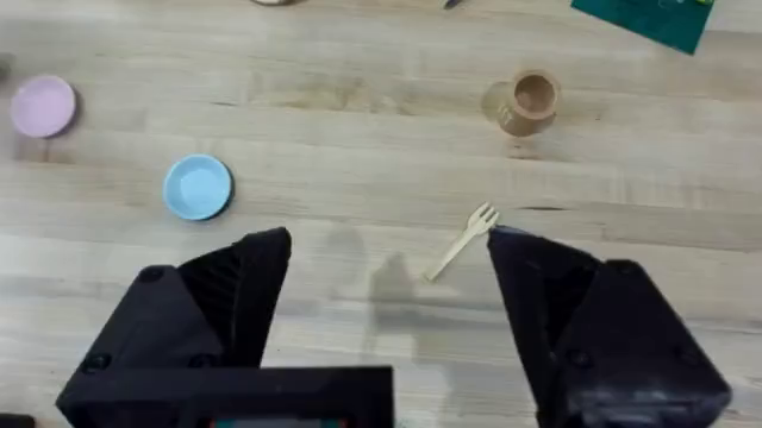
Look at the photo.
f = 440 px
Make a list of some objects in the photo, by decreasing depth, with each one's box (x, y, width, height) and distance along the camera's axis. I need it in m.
pink bowl: [11, 76, 65, 62]; 0.540 m
blue bowl: [163, 155, 69, 65]; 0.519 m
wooden fork: [424, 202, 75, 80]; 0.506 m
brown cup: [498, 70, 62, 67]; 0.503 m

